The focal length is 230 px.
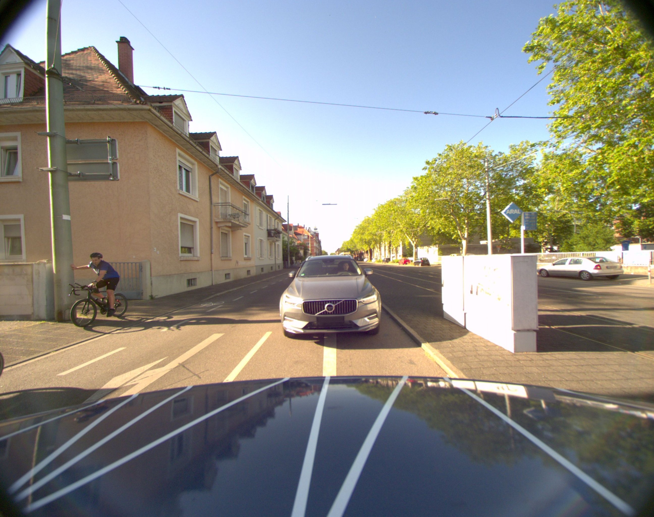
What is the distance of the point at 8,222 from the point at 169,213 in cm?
581

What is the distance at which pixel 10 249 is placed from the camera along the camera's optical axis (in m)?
9.61

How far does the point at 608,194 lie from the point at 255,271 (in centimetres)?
2720

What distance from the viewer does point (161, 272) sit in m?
9.91

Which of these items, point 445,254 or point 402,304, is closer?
point 402,304

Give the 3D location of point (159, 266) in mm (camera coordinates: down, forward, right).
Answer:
(231, 9731, -7172)

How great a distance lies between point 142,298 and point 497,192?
33538 millimetres

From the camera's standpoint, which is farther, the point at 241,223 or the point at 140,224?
the point at 241,223

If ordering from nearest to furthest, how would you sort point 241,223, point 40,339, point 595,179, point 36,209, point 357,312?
point 357,312, point 40,339, point 36,209, point 595,179, point 241,223

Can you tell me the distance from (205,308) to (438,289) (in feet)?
32.0

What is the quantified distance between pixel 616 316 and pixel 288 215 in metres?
36.8

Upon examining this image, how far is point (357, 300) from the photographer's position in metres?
4.01

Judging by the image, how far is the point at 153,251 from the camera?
946 cm

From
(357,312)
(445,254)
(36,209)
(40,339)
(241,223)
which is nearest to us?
(357,312)

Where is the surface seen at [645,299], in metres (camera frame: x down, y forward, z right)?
(1.24, 7.37, 10.17)

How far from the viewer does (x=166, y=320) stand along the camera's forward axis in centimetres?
691

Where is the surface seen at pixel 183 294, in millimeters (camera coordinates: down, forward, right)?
(1626, 11283, -7098)

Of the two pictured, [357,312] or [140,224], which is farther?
[140,224]

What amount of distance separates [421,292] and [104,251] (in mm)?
13169

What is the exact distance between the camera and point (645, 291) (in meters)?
9.88

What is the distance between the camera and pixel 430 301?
7954 mm

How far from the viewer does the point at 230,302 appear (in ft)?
31.6

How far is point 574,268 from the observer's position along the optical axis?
14.3m
